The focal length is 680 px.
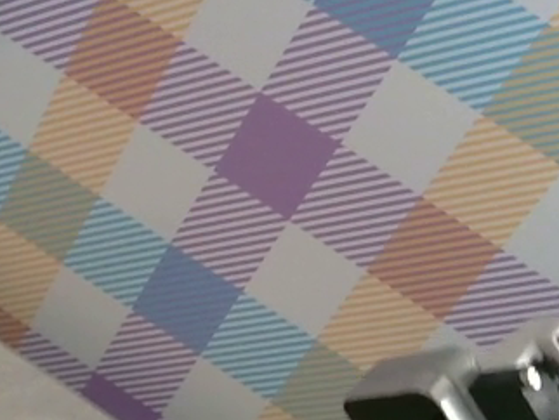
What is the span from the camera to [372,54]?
24.51 inches

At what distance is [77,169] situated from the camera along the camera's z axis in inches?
27.05

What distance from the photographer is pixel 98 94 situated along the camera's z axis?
0.668m

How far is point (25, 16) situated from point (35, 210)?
0.633 feet

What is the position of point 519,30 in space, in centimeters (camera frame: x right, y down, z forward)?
(20.1, -15.0, 60.0)

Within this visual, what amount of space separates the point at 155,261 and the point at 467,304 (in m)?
0.311

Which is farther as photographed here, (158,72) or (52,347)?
(52,347)

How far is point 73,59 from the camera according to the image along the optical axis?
2.180ft

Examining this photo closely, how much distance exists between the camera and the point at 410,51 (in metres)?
0.617

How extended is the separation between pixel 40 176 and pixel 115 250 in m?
0.109

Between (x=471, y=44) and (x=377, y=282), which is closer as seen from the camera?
(x=471, y=44)

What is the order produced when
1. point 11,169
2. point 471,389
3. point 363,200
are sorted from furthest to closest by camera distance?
point 11,169
point 363,200
point 471,389

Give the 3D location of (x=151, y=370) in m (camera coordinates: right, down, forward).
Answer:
(-0.138, 0.174, 0.720)

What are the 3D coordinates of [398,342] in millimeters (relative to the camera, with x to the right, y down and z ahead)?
(117, 132, 673)

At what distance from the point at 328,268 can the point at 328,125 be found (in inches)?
5.38

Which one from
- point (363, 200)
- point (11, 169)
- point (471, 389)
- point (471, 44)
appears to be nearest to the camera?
point (471, 389)

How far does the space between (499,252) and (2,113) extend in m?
0.506

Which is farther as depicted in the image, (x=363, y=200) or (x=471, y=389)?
(x=363, y=200)

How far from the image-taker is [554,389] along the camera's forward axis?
0.196 meters

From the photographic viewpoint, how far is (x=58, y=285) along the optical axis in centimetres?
71.7

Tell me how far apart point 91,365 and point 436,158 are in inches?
16.62

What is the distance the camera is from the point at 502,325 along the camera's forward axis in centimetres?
65.4

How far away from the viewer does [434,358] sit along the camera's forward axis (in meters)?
0.207
